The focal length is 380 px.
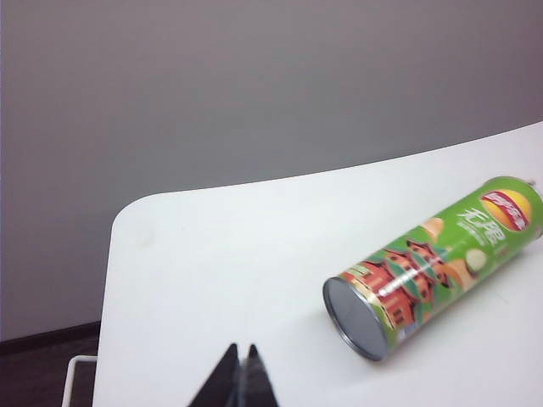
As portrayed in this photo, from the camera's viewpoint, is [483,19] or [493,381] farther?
[483,19]

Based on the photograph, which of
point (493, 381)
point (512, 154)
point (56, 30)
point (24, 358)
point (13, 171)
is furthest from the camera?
point (24, 358)

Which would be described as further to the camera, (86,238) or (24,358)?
(24,358)

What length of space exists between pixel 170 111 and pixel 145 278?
46.9 cm

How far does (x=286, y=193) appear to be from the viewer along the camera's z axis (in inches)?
18.06

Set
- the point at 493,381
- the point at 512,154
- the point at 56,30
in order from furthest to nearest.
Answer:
the point at 56,30 > the point at 512,154 > the point at 493,381

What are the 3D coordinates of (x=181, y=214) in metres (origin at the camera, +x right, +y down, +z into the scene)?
(-0.112, 0.011, 0.442)

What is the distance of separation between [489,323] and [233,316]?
0.208 meters

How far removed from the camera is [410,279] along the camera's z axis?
10.29 inches

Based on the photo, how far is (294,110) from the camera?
2.691 ft

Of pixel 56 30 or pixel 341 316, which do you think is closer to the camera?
pixel 341 316

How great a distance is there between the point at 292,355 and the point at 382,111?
701 mm

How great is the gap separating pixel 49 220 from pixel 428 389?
0.830 m

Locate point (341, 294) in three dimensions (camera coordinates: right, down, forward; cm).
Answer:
(4.5, 6.5, 27.9)

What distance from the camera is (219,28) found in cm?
68.6

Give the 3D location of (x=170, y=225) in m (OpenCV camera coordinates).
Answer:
(-0.120, 0.023, 0.428)

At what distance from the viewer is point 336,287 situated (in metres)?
0.282

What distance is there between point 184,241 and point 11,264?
2.309ft

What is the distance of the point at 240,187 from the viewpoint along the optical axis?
0.474 metres

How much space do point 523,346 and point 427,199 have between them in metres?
0.182

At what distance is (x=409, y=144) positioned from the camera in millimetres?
953

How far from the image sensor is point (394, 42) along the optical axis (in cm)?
78.4

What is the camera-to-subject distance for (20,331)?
3.324ft
